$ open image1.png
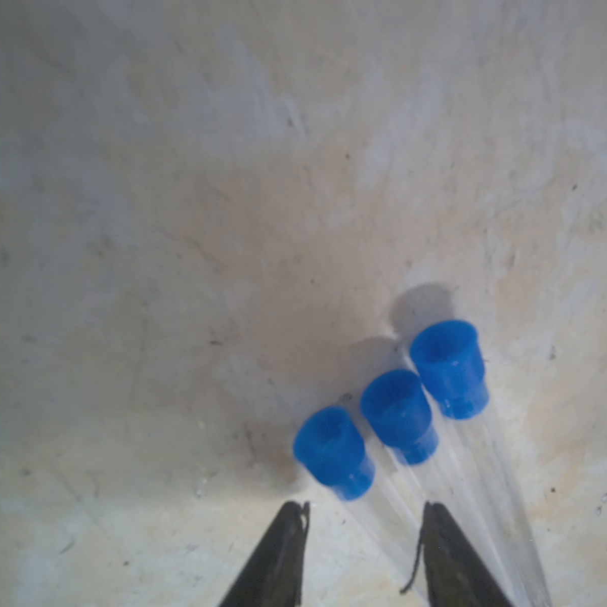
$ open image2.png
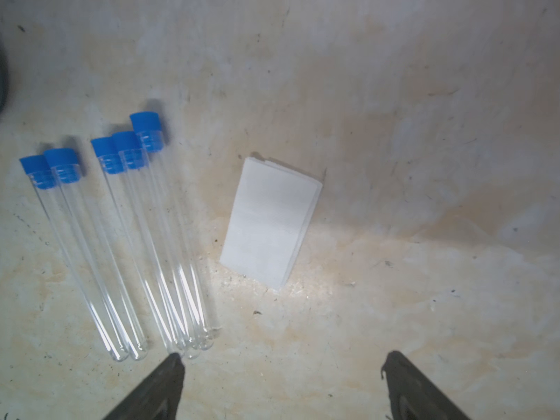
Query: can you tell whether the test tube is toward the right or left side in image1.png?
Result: Right.
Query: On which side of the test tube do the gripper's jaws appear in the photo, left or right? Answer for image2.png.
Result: Right.
